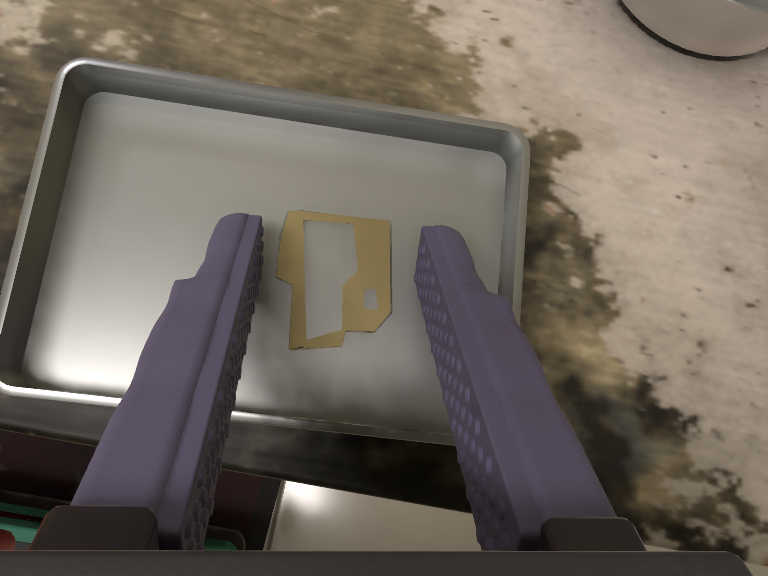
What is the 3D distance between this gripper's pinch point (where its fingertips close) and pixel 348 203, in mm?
19

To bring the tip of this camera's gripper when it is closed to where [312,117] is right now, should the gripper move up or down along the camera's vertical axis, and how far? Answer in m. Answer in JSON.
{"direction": "up", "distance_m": 0.039}

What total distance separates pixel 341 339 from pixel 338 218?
0.04 m

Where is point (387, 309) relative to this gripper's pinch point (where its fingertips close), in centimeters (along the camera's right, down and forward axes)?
(1.3, 1.7, 0.6)

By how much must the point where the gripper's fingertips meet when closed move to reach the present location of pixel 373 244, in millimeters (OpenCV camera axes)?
(9, -2, 9)

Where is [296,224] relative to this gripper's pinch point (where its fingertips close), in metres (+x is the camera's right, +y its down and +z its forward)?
(-0.013, -0.007, 0.008)

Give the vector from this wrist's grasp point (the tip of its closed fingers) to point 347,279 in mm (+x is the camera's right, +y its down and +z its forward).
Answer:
(1, 8, 8)

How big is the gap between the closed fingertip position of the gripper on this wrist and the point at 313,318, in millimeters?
22

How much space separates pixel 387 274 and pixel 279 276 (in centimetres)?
3.0

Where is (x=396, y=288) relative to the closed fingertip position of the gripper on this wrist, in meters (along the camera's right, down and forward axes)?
(0.015, 0.011, 0.009)

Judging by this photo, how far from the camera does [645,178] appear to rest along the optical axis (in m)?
0.20

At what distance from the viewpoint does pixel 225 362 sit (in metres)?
0.10

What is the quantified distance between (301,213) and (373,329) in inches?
1.54

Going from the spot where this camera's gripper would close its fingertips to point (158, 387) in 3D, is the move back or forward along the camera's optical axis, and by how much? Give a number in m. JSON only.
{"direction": "back", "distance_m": 0.072}

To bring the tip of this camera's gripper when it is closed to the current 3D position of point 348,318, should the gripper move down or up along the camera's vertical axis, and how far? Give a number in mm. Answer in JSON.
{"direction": "down", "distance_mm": 19}

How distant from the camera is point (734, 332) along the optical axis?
0.19 metres

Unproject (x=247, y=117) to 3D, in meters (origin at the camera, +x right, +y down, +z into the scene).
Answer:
(-0.040, -0.051, 0.182)

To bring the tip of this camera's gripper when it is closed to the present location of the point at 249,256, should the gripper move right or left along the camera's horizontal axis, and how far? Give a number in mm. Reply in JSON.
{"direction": "left", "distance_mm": 19}

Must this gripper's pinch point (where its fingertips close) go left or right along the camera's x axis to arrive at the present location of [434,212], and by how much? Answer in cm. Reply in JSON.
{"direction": "right", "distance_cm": 2.7}

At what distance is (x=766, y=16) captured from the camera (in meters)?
0.18
